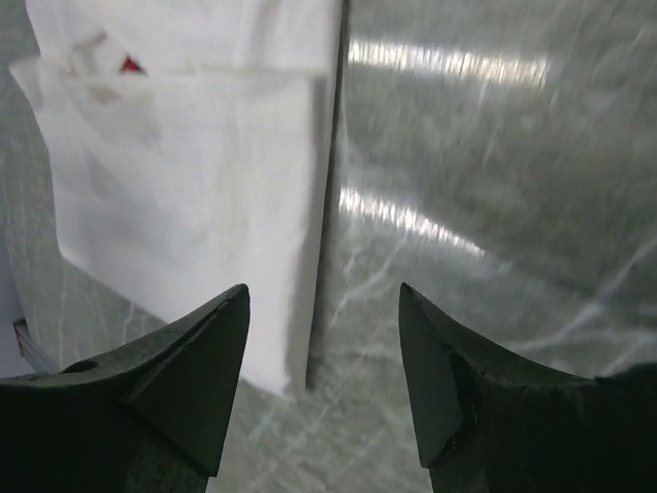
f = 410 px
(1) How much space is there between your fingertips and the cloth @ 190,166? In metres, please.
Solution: That's about 0.166 metres.
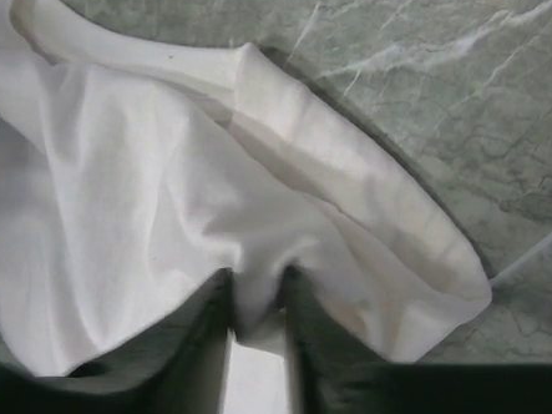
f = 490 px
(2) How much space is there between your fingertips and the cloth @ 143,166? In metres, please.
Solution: That's about 0.092 metres.
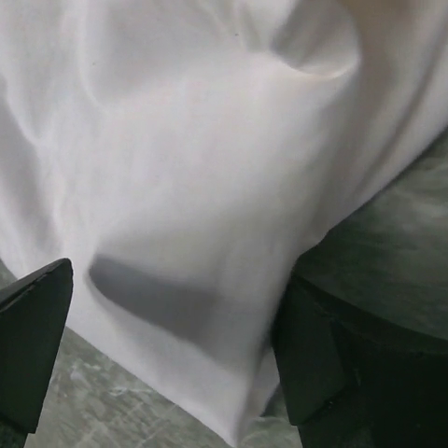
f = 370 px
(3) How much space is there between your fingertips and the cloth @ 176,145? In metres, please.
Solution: That's about 0.049 metres.
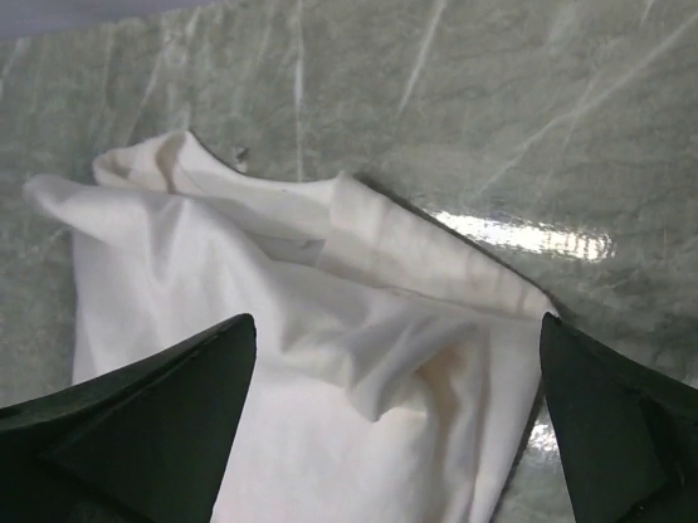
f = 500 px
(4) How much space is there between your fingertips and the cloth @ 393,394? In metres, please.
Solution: That's about 0.030 metres.
